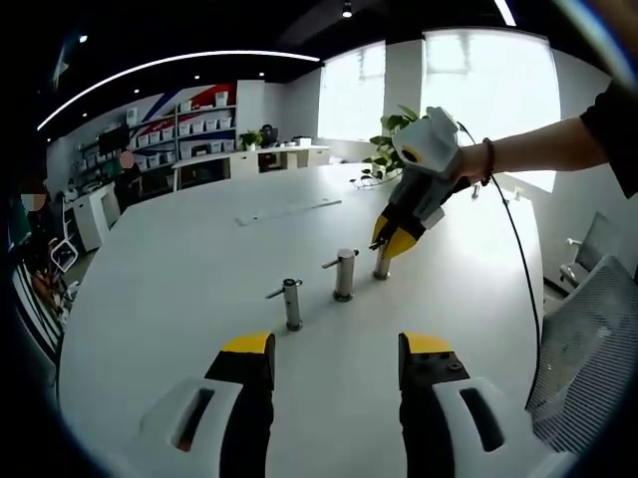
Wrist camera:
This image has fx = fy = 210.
Input: Quick one: depth of pixel 424,107?
Output: ~2.14 meters.
Input: Which object, pixel 348,279 or pixel 367,114, has more distance to the camera?
Output: Pixel 367,114.
Input: Which of pixel 291,406 or pixel 281,111 is the shorter distance from the camera?
Output: Pixel 291,406.
Input: Which is nearer in depth, pixel 337,151 or pixel 279,103?
Output: Pixel 337,151.
Input: How far is it from pixel 291,406 over to pixel 348,279?
Output: ~0.16 meters.
Input: Can you measure pixel 337,151 to pixel 279,103?
Output: ~2.64 meters.
